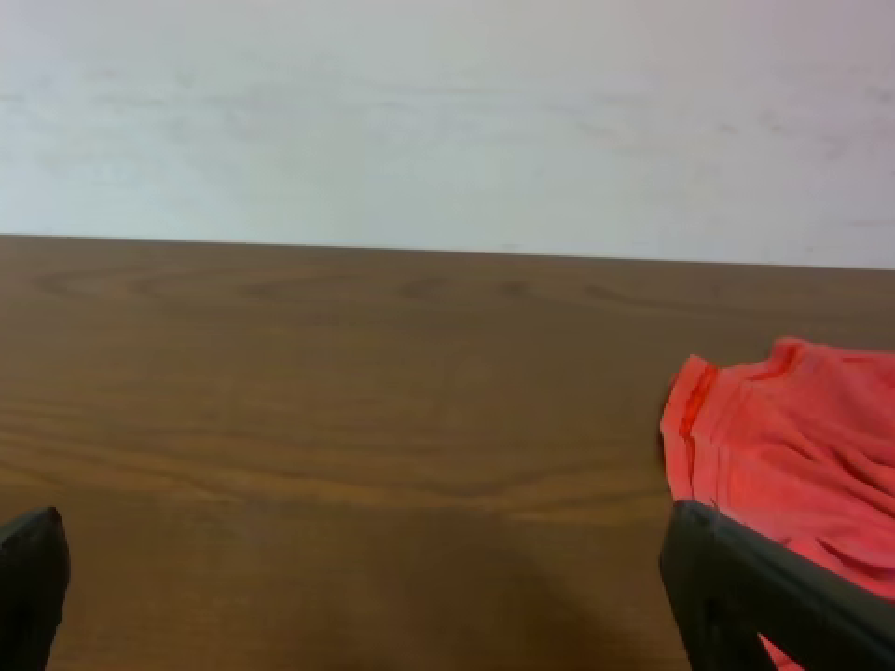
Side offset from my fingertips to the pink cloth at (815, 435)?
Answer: right: 26.6 cm
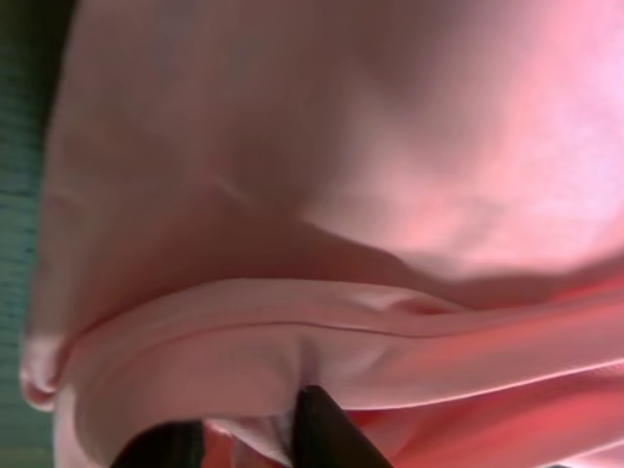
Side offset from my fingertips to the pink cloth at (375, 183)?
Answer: right: 3.1 cm
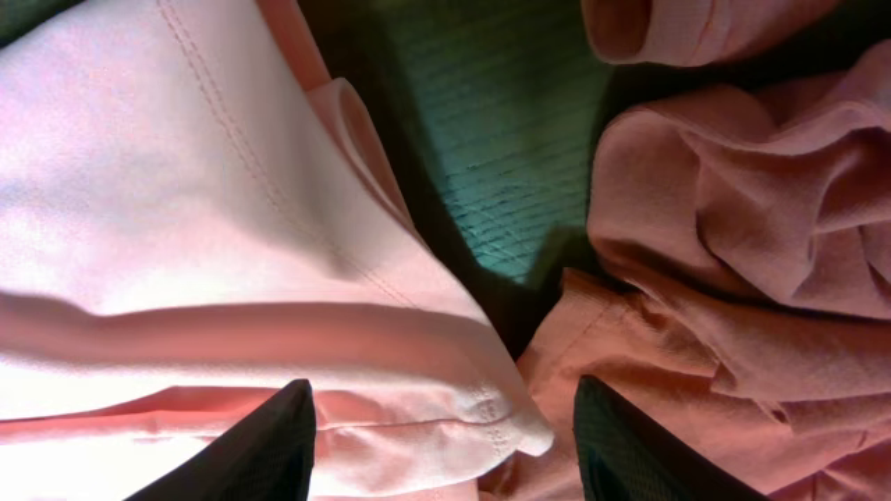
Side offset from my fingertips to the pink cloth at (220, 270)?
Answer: left: 5.2 cm
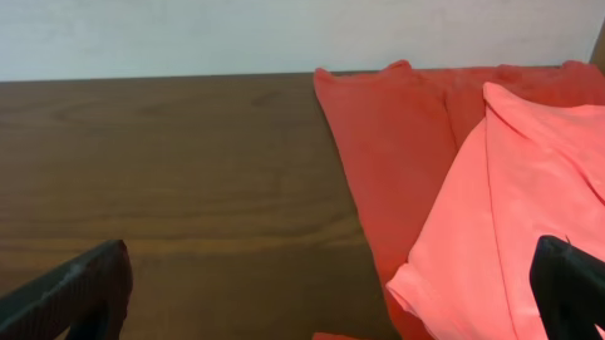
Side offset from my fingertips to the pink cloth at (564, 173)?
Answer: right: 22.7 cm
